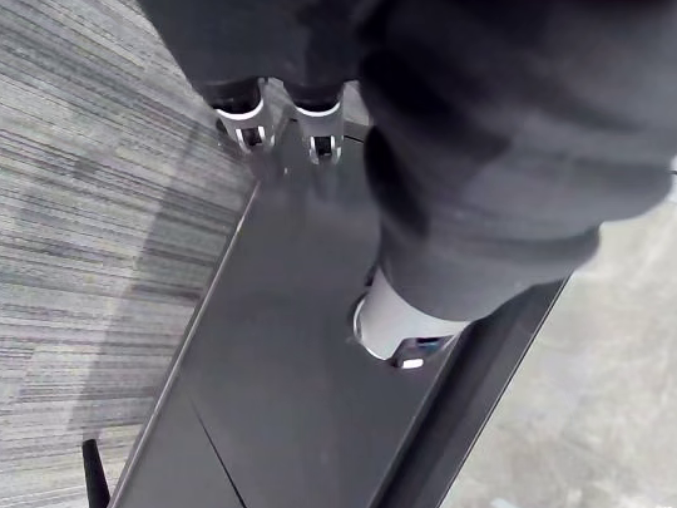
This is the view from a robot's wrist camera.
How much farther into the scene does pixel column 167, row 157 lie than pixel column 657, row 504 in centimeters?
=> 47.3 centimetres
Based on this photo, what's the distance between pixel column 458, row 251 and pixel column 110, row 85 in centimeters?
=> 64.1 centimetres
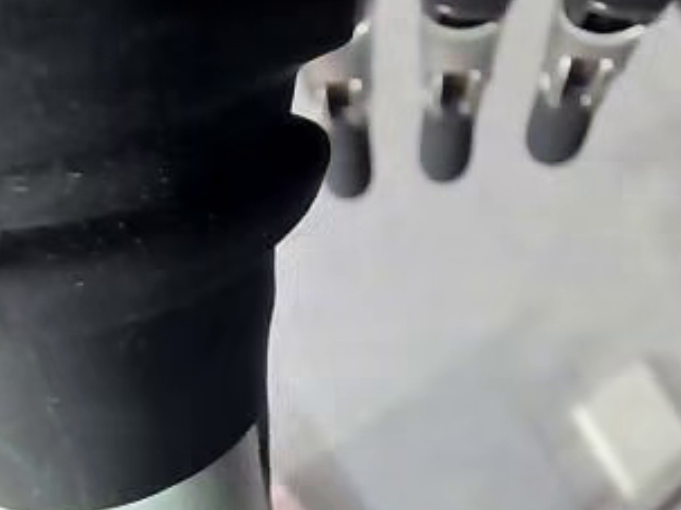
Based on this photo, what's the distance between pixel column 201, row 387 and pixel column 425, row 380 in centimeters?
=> 45.0 centimetres
